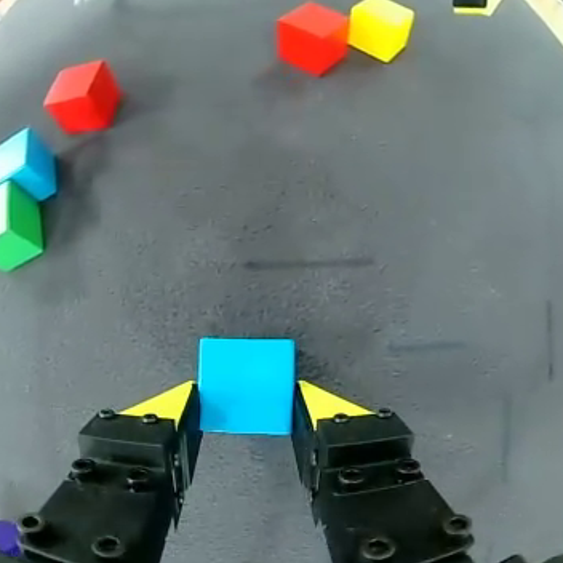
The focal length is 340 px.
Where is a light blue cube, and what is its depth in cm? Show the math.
Position in the image: (247, 384)
Endpoints: (196, 386), (294, 388)
Span in the image = √((294 − 196)² + (388 − 386)²) = 98 px
True span ≈ 2.9 cm
Distance from the camera = focal length × true span ÷ span in the image = 340 × 2.9 ÷ 98 = 10.1 cm
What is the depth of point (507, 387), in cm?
11.3
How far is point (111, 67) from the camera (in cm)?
18.7
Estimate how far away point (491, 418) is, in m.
0.11
